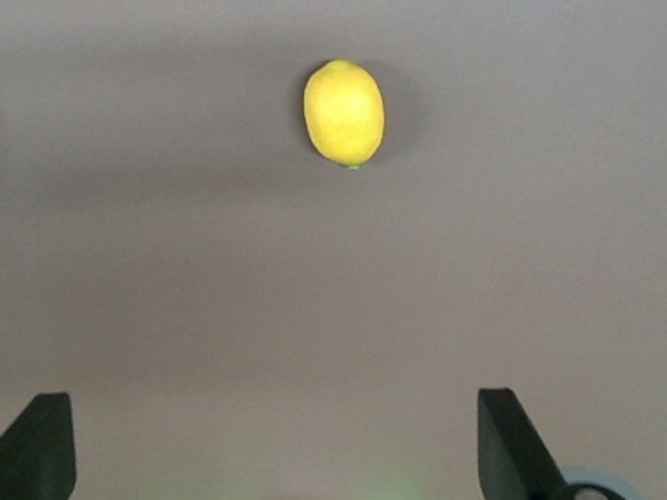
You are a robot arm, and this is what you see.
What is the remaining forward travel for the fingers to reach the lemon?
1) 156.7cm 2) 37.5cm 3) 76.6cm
2
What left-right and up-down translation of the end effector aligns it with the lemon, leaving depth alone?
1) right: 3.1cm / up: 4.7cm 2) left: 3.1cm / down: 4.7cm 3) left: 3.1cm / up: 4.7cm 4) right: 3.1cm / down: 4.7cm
1
